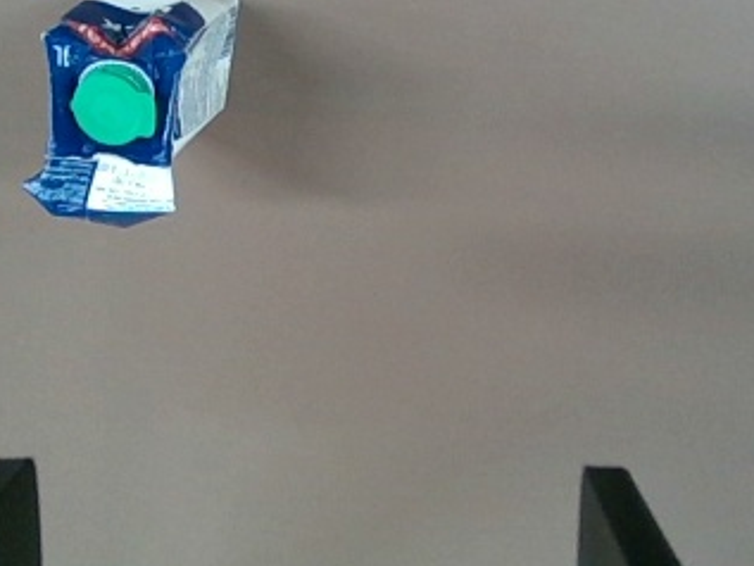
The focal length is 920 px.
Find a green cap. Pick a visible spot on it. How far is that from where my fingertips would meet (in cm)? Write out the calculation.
Where the fingertips would meet: pixel (318, 488), depth ≈ 16.4 cm
Green cap: pixel (117, 96), depth ≈ 36.9 cm
Forward = object depth − fingertip depth = 36.9 − 16.4 = 20.5 cm
Right of the fingertips ≈ -9.4 cm
Down from the fingertips ≈ -8.3 cm
Distance = √(forward² + right² + down²) = √(20.5² + (-9.4)² + (-8.3)²) = 24.0 cm
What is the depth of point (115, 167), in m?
0.380
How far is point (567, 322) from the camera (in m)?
0.617
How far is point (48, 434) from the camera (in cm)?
63.1
